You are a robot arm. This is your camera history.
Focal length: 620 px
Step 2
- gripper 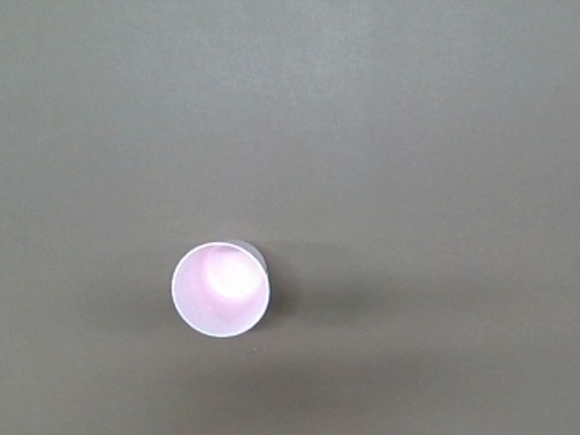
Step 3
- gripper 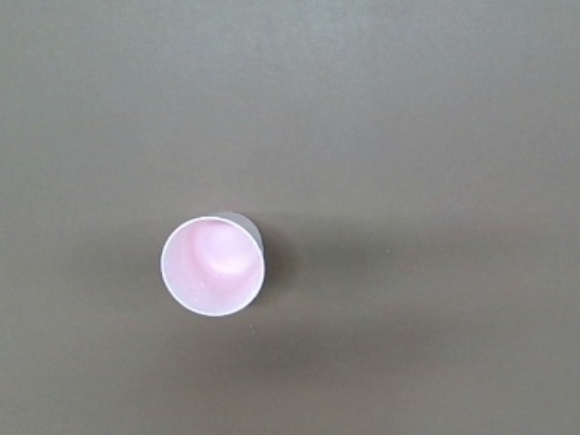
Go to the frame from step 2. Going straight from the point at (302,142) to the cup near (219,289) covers one hundred fifty millimetres.
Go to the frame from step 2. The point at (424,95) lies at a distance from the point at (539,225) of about one hundred fifty-six millimetres.
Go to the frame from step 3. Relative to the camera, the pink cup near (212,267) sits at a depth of five hundred thirty-four millimetres.
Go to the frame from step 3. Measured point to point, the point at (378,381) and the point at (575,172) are two hundred fifty-one millimetres apart.
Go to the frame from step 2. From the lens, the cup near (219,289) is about five hundred fifty-six millimetres away.
